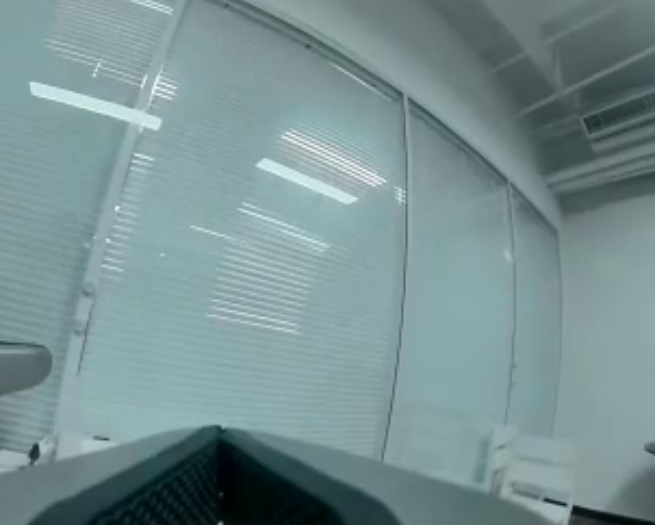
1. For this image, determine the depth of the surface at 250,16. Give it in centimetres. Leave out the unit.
108.1
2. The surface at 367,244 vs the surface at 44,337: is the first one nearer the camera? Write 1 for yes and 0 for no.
0
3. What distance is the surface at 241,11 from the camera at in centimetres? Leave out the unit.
105.9
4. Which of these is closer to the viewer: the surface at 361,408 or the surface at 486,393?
surface at 361,408
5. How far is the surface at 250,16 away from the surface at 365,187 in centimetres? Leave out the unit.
80.8
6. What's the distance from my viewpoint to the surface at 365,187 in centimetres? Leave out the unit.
128.6
